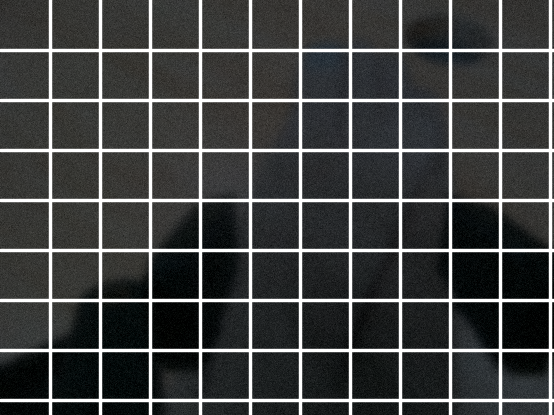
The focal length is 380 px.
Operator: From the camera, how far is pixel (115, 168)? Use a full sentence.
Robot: Pixel (115, 168) sits 18.0 centimeters from the camera.
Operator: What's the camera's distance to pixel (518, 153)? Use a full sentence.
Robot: The distance from the camera to pixel (518, 153) comes out to 16.7 centimeters.
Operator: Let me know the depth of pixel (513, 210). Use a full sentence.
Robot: From where the picture was taken, pixel (513, 210) is about 15.1 centimeters away.
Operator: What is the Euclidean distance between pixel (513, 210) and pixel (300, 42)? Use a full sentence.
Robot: The actual distance between pixel (513, 210) and pixel (300, 42) is close to 14.9 centimeters.
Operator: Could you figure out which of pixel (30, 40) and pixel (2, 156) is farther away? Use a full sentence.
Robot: Looking at pixel (30, 40) and pixel (2, 156), the one further back is pixel (30, 40).
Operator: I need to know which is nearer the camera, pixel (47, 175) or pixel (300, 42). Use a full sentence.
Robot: Between pixel (47, 175) and pixel (300, 42), the one that comes first in depth is pixel (47, 175).
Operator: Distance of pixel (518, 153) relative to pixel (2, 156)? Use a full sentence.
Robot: Pixel (2, 156) and pixel (518, 153) sit about 24.6 centimeters from each other.
